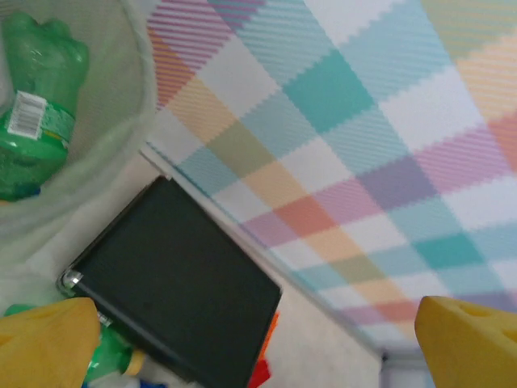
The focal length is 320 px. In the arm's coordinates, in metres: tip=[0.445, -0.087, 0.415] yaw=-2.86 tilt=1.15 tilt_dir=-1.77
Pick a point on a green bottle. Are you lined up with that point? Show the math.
Green bottle: at (36, 106)
Where the gripper would land if lowered vertically: (7, 349)
Gap right in the image ≈ -0.060 m, after correcting for the viewing angle (in raw pixels, the point is right of the landing spot)
Gap up in the image ≈ 0.150 m
Image right, in the arm's axes = (cos(yaw), sin(yaw)) = (cos(-2.86), sin(-2.86)) = (-0.961, -0.278)
Image up, in the arm's axes = (-sin(yaw), cos(yaw)) = (0.278, -0.961)
Move = gap right × image right + gap up × image up = -0.060 × (-0.961, -0.278) + 0.150 × (0.278, -0.961) = (0.099, -0.127) m
Target = tip + move = (0.445, -0.087) + (0.099, -0.127) = (0.544, -0.214) m
Length of the move = √(0.099² + (-0.127)²) = 0.161 m
Lined up (within 0.02 m)? 0.161 ≥ 0.02, so no
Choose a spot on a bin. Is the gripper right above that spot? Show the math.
Bin: at (122, 121)
Where the gripper would land if lowered vertically: (7, 349)
Gap right in the image ≈ -0.015 m, after correcting for the viewing angle (in raw pixels, the point is right of the landing spot)
Gap up in the image ≈ 0.131 m
Image right, in the arm's axes = (cos(yaw), sin(yaw)) = (cos(-2.86), sin(-2.86)) = (-0.961, -0.278)
Image up, in the arm's axes = (-sin(yaw), cos(yaw)) = (0.278, -0.961)
Move = gap right × image right + gap up × image up = -0.015 × (-0.961, -0.278) + 0.131 × (0.278, -0.961) = (0.051, -0.122) m
Target = tip + move = (0.445, -0.087) + (0.051, -0.122) = (0.496, -0.209) m
Length of the move = √(0.051² + (-0.122)²) = 0.132 m
Lined up (within 0.02 m)? 0.132 ≥ 0.02, so no
